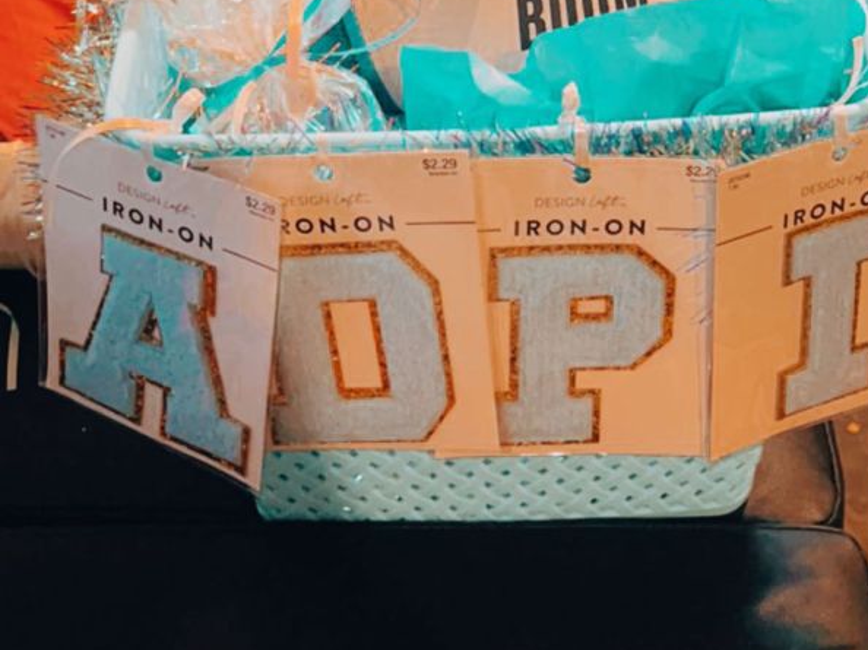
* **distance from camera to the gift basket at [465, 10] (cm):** 112.4
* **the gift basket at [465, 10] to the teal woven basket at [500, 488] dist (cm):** 25.7
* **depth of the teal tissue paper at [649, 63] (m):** 1.038
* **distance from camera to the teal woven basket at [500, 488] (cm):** 115.4
